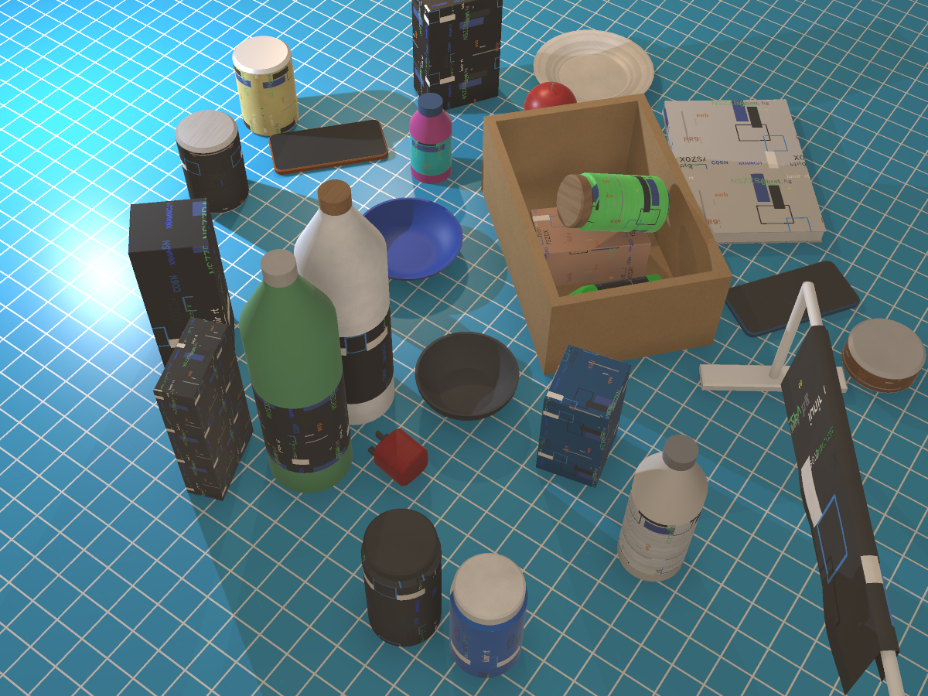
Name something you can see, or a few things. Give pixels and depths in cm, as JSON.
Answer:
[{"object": "bowl", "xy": [416, 237], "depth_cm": 142.9}, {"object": "plug", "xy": [399, 456], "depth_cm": 119.7}]

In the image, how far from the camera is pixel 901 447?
125.9 centimetres

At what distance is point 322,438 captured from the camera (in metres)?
1.143

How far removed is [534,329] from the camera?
1.316m

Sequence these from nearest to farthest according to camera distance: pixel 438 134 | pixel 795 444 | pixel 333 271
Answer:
pixel 333 271, pixel 795 444, pixel 438 134

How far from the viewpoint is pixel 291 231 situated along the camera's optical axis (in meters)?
1.437

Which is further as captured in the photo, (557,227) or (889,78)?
(889,78)

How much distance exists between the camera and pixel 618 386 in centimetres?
114.5

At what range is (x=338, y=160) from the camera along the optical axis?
1502 mm

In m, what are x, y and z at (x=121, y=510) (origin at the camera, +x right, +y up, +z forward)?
(-0.351, -0.167, 1.198)

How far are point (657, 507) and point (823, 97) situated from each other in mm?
800

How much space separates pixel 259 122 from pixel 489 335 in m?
0.441

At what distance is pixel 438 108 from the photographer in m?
1.410

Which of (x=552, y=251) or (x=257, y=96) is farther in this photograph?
(x=257, y=96)

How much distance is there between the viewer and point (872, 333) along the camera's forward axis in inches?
51.50

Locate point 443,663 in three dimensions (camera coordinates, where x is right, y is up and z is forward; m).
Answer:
(-0.019, -0.298, 1.104)

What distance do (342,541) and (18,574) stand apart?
1.047 feet

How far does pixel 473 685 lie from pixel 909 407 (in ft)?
1.898
